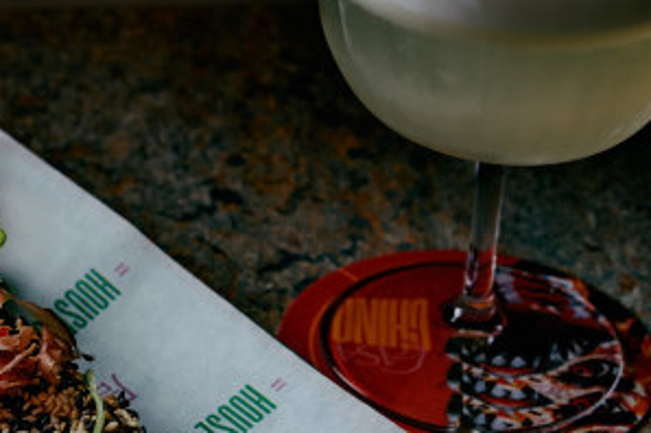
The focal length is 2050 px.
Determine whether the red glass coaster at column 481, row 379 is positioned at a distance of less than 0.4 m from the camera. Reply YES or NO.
NO
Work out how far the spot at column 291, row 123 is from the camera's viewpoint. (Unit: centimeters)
60.2 cm
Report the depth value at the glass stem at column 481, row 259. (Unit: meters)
0.501 m
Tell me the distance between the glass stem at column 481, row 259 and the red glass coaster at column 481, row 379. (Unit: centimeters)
3.0 cm
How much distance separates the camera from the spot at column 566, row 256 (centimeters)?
54.2 cm
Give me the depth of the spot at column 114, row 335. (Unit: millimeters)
495 mm
